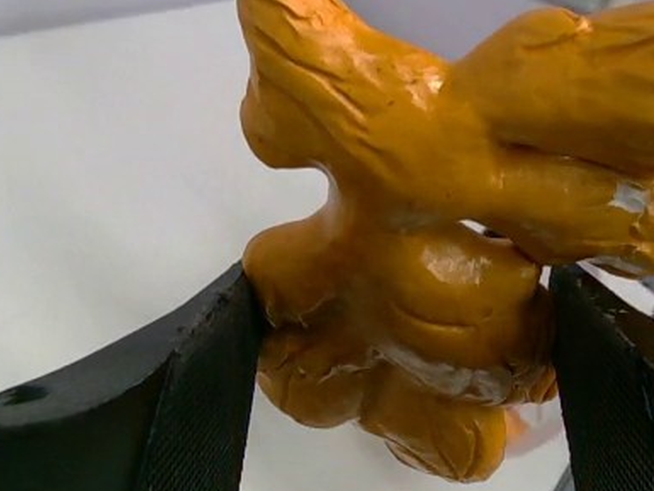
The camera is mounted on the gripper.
The actual distance between point x=286, y=153 and point x=527, y=104 is close to 0.040 metres.
Point x=527, y=104 is at a depth of 0.098 metres.
Point x=355, y=4 is at a depth of 0.984 metres.
distance from point x=355, y=4 to point x=432, y=68 is roughly 0.944 metres
Point x=218, y=253 sits deeper in the scene than point x=432, y=68, by 0.516 metres.
Looking through the camera, point x=411, y=62 is about 0.103 metres away.
